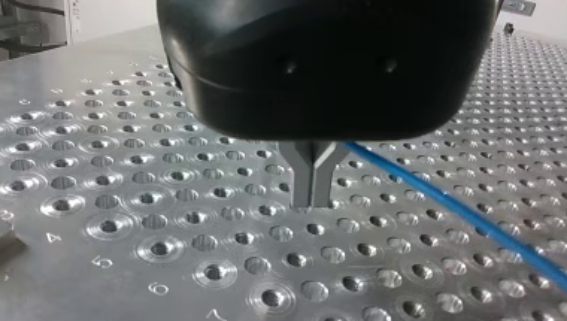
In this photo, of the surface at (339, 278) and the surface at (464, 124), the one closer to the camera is the surface at (339, 278).
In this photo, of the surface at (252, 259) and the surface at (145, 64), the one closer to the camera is the surface at (252, 259).
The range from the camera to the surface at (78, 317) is 12 centimeters.
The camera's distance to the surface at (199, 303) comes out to 13 centimeters.
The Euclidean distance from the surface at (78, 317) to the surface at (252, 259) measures 5 centimeters.
